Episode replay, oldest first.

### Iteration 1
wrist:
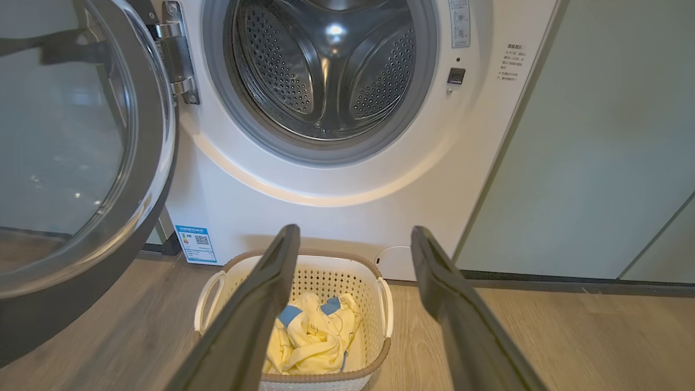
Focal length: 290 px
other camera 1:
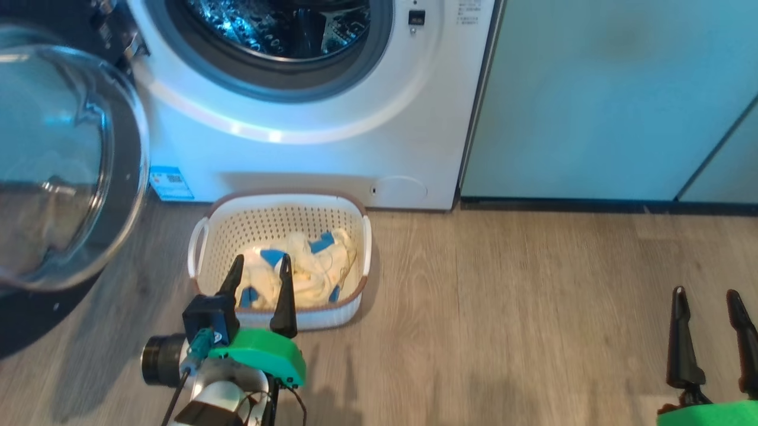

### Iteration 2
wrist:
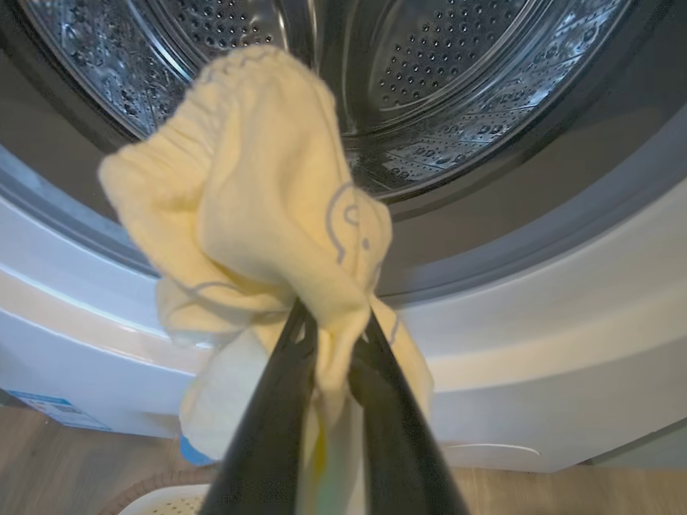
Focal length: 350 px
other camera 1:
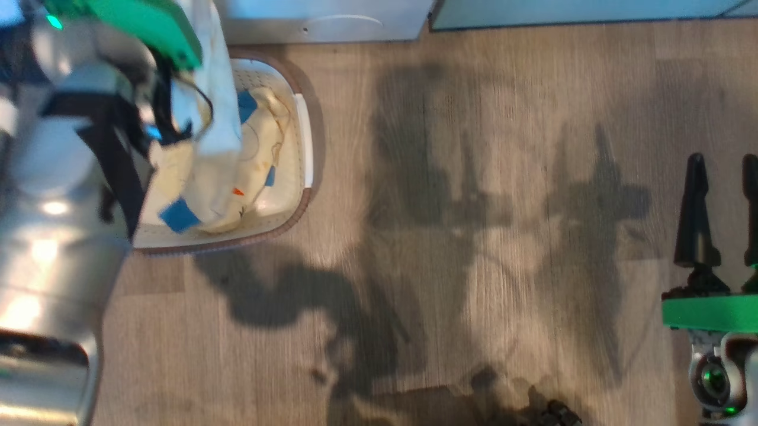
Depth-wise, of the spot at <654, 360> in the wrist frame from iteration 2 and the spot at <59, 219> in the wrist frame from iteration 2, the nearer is the spot at <59, 219> in the wrist frame from iteration 2.
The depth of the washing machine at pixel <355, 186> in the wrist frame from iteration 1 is 541 mm.
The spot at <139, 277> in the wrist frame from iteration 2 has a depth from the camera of 201 mm.
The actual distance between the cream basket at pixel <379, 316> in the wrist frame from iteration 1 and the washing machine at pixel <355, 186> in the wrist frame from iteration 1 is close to 230 mm.
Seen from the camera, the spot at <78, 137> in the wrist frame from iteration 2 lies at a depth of 177 mm.
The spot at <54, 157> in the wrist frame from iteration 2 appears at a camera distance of 161 mm.
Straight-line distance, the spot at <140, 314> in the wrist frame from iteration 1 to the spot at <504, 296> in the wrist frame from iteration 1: 825 mm.
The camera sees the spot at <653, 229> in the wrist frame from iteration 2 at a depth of 153 mm.
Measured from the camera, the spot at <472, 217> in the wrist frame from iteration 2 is 183 mm away.
